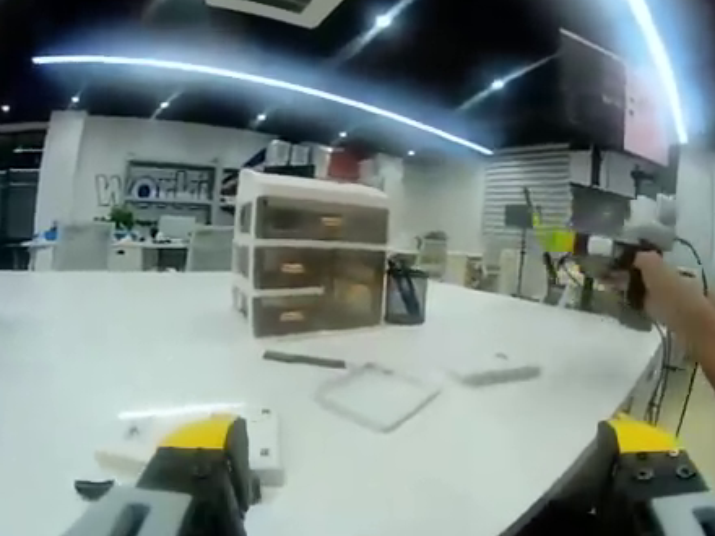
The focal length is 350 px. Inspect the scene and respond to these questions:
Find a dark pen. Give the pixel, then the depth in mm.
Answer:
(301, 359), 427 mm

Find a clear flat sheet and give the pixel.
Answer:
(379, 395)

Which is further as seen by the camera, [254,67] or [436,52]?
[254,67]

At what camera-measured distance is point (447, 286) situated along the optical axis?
1.167 m

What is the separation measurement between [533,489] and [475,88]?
158.57 inches

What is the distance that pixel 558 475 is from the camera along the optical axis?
18.7 centimetres

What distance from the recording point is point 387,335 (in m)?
0.567

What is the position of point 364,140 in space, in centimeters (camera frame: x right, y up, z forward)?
(7.2, 220.0, 566.1)

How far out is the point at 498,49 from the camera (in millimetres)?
2487

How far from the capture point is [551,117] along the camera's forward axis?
141.32 inches

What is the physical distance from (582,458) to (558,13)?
291.6 centimetres

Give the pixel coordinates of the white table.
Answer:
(59, 371)

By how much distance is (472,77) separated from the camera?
3097 mm

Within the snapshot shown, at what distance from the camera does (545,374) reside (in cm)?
38.5

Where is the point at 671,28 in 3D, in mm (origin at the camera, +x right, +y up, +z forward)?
(2130, 1773, 1169)

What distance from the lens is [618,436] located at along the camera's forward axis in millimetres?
75

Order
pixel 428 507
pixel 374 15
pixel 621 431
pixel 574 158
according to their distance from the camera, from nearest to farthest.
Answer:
pixel 621 431
pixel 428 507
pixel 374 15
pixel 574 158

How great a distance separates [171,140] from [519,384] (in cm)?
567.8

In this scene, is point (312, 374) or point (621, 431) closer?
point (621, 431)

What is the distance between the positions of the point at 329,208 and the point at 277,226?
0.284 feet
